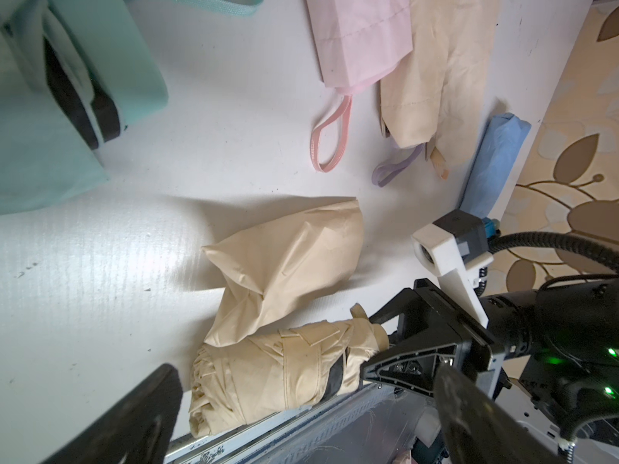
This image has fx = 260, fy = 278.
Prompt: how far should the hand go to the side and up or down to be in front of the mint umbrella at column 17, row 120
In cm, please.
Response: 9.1 to the left and 8.1 up

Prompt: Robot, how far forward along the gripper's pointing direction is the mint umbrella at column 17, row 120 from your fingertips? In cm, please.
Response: 2.5

